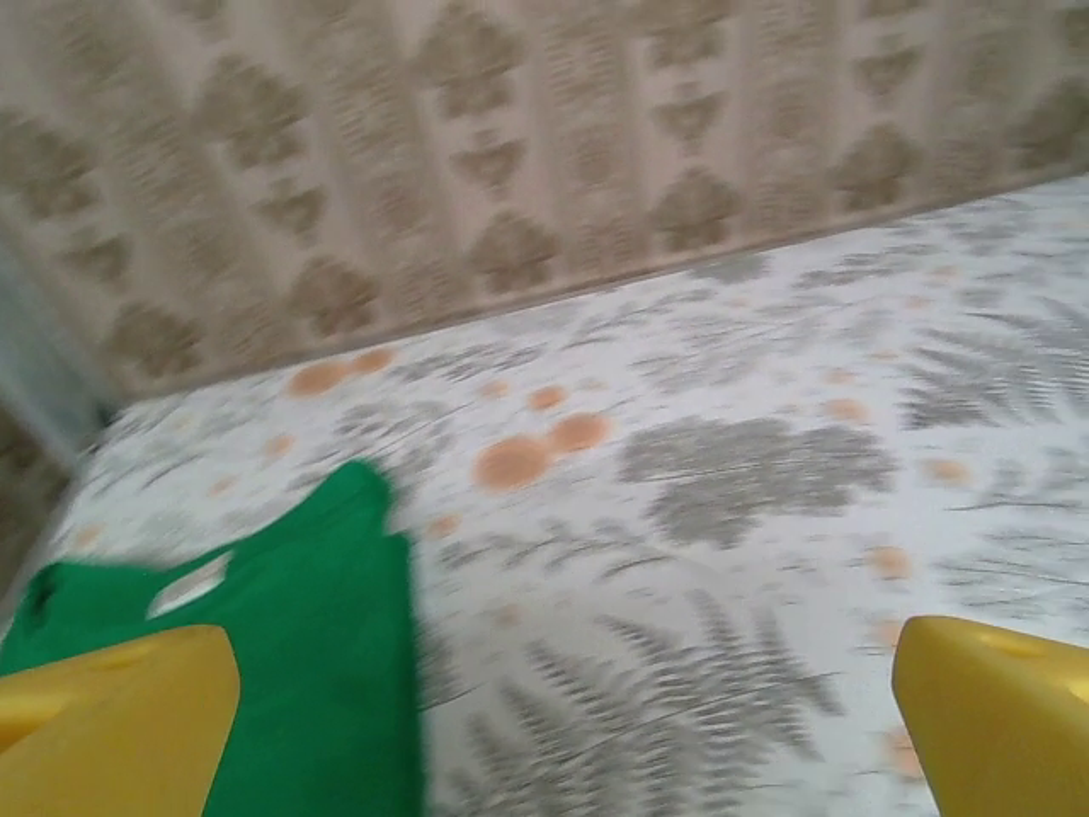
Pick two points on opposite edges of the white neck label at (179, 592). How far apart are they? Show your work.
True span ~ 3.7 cm
Endpoints: (149, 610), (227, 566)
Apparent span = sqrt((227 - 149)**2 + (610 - 566)**2) = 90 px
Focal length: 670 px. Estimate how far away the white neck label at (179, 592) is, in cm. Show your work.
Depth = focal length * true span / apparent span = 670 * 3.7 / 90 = 27.5 cm
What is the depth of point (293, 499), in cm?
37.3
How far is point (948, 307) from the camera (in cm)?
39.7
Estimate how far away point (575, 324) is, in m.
0.46
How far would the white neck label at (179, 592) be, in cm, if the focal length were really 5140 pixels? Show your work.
Depth = focal length * true span / apparent span = 5140 * 3.7 / 90 = 211.3 cm
